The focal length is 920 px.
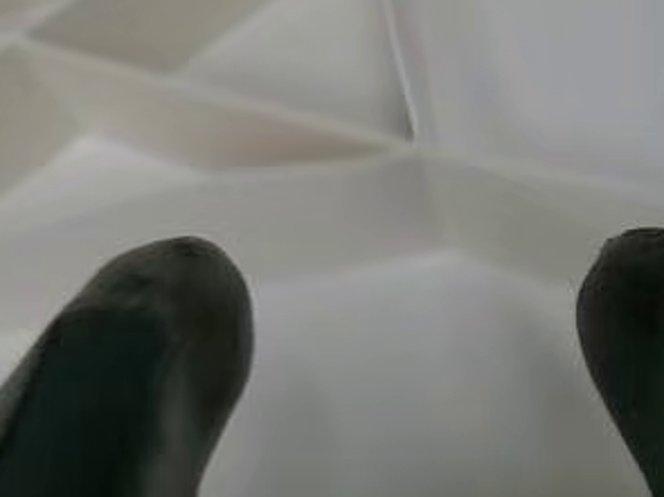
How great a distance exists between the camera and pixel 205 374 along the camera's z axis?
0.084 m

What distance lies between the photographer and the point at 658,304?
0.275 ft

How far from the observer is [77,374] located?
6.9cm

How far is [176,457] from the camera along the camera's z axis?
0.075 meters

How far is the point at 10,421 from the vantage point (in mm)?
65

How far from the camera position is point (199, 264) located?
0.092 m

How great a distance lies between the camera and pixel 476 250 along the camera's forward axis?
0.148 m

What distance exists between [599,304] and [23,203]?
0.134m

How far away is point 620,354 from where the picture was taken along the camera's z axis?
92mm

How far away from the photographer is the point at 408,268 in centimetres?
15.3

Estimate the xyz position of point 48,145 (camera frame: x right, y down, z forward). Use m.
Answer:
(-0.060, -0.022, 0.196)

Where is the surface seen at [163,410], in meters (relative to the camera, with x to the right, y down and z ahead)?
(-0.013, 0.013, 0.073)

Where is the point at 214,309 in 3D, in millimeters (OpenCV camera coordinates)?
(-11, 6, 89)
